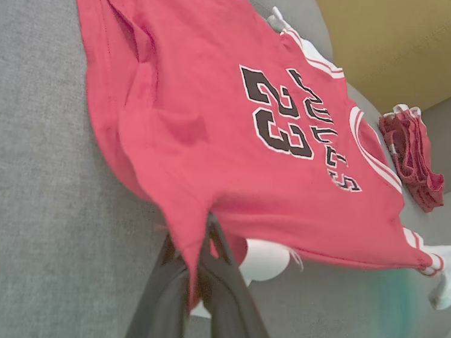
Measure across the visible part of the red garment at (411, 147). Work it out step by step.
Physical size ≈ 18.8 cm
Opposite edges: (395, 106), (435, 207)
Size in pixels = √((435 - 395)² + (207 - 106)²) = 109 px
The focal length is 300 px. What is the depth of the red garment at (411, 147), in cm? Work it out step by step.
Depth = focal length · physical size / size in pixels = 300 · 18.8 / 109 = 51.7 cm
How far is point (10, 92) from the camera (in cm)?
14.5
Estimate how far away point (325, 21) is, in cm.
82.7
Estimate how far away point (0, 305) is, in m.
0.12
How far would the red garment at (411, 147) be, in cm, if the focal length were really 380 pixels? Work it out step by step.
Depth = focal length · physical size / size in pixels = 380 · 18.8 / 109 = 65.5 cm
